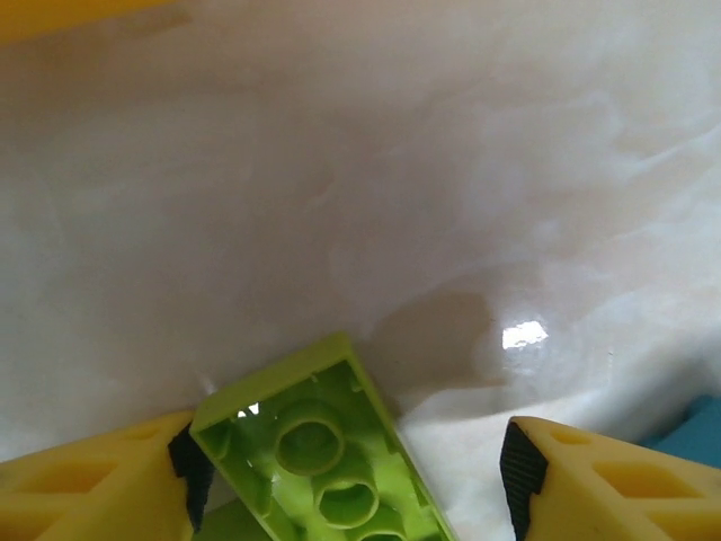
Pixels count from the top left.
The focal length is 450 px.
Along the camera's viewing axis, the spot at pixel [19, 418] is 8.7 centimetres out.
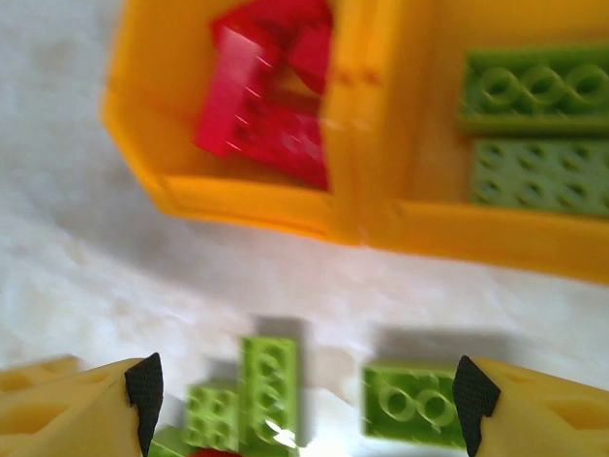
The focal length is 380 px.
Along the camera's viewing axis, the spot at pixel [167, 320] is 24.5 centimetres out.
